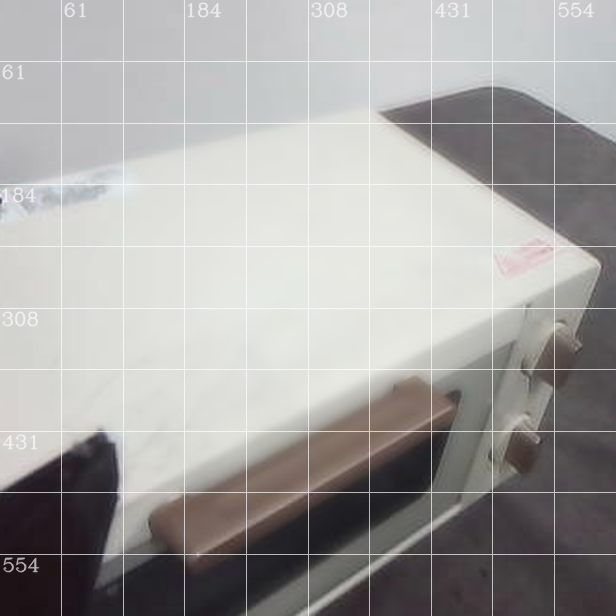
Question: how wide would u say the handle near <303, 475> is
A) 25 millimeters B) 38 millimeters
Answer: A

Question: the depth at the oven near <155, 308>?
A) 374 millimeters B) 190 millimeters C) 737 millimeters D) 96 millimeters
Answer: A

